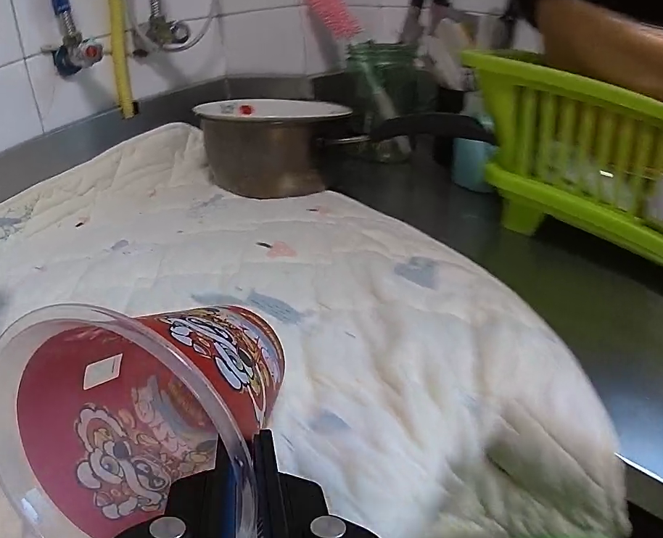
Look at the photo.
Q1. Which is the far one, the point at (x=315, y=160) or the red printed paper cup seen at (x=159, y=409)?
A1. the point at (x=315, y=160)

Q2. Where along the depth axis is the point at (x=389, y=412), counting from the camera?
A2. about 24.0 centimetres

